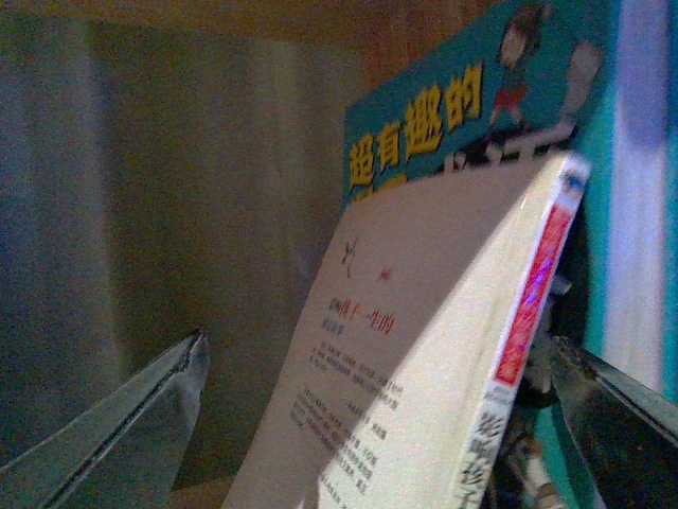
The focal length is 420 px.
Question: For this frame, decide whether the end effector is aligned with the teal book seen at (x=466, y=106) to within 3.8 cm. Answer yes or no.
Answer: no

Question: What side-to-side motion aligns the claw with the leaning white paperback seen at (x=424, y=362), in centimeters?
Answer: right 1.6

Question: How far does the camera sit from the leaning white paperback seen at (x=424, y=362), in centimeters? Number only.
Answer: 12.4

Question: vertical offset of the leaning white paperback seen at (x=424, y=362) from the tool axis in the gripper frame, in centimeters?
Answer: down 1.8

